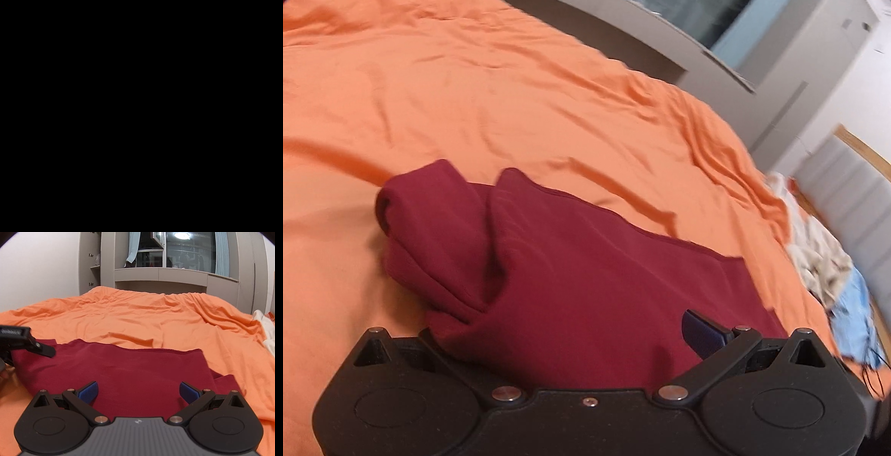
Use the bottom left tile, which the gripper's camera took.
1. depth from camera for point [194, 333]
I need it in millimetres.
480mm
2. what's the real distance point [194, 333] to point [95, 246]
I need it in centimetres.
240.6cm
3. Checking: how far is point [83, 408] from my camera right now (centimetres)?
6.8cm
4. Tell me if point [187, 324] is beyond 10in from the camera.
yep
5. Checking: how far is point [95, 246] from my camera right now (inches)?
64.3in
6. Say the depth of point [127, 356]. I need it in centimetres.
30.2cm
